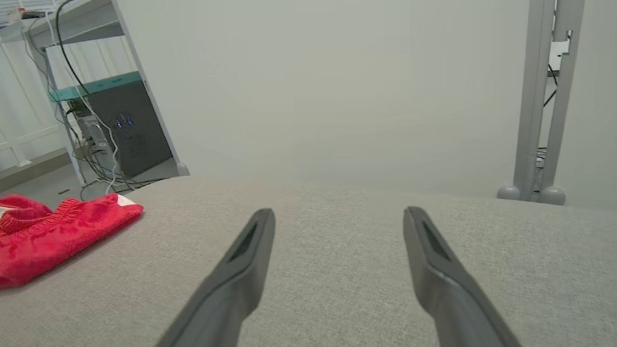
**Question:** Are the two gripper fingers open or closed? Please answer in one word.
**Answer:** Open

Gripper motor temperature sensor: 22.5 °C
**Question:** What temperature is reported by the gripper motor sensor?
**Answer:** 22.5 °C

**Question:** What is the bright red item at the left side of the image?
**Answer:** It is a piece of red fabric that appears to be a garment with a white patch.

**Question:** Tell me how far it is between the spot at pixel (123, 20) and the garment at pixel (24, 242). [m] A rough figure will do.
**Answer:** 0.78 m

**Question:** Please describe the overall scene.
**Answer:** Two dark gripper fingers extend over a light, textured surface, with a bright red piece of fabric lying to the left. Behind the surface stand pale panels and grey metal posts. In the left background, a dark box-like object and several loose cables are visible.

